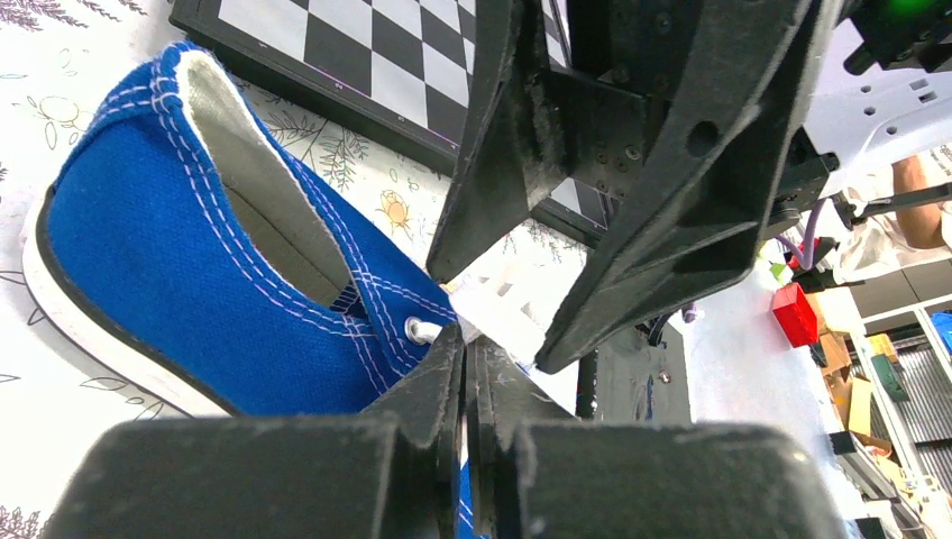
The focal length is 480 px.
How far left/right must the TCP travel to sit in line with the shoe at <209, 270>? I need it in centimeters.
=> left: 6 centimeters
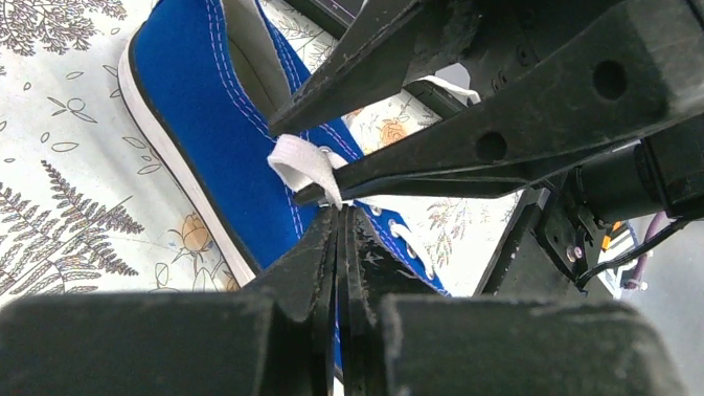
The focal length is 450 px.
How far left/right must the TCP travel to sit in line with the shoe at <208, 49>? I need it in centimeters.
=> left: 6 centimeters
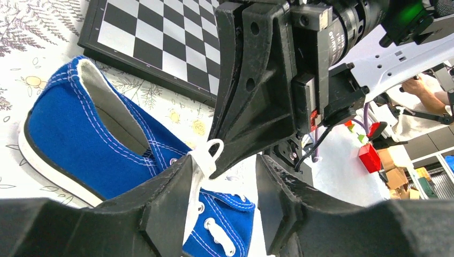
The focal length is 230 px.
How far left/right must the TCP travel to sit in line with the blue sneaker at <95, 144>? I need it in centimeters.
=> left: 8 centimeters
